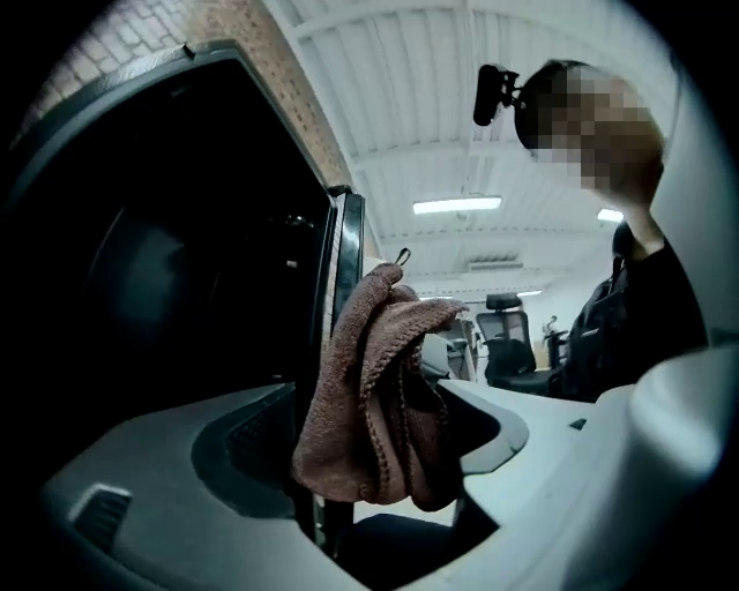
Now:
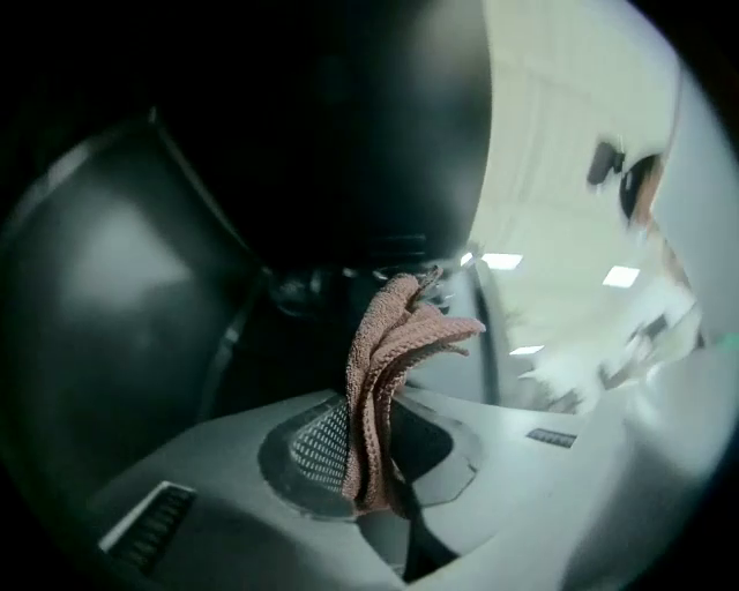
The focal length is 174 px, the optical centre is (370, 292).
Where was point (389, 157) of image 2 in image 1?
[242, 166]
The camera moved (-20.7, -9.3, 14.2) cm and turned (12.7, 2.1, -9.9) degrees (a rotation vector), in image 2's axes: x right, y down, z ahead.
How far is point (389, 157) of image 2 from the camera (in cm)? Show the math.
In image 1: (242, 166)
Lens distortion: too large to triangulate
Depth ≈ 11.6 cm
